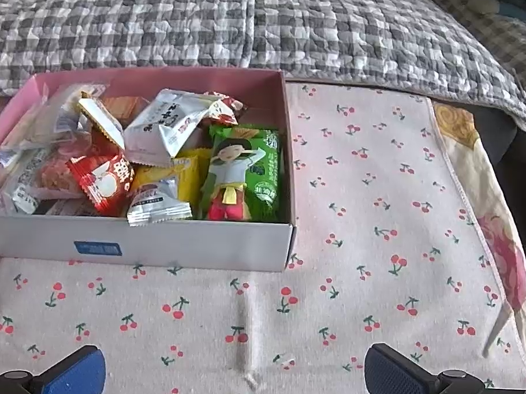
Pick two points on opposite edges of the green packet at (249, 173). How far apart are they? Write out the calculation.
Actual size ≈ 4.7 cm
Endpoints: (208, 172), (279, 175)
Size in pixels = √((279 − 208)² + (175 − 172)²) = 71 px
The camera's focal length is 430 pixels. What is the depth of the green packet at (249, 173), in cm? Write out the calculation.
Distance from the camera = focal length × actual size / size in pixels = 430 × 4.7 / 71 = 28.5 cm
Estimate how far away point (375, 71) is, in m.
0.396
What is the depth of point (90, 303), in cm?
26.4
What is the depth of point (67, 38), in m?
0.400
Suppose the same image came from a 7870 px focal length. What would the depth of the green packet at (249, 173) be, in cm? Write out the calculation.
Distance from the camera = focal length × actual size / size in pixels = 7870 × 4.7 / 71 = 521.0 cm
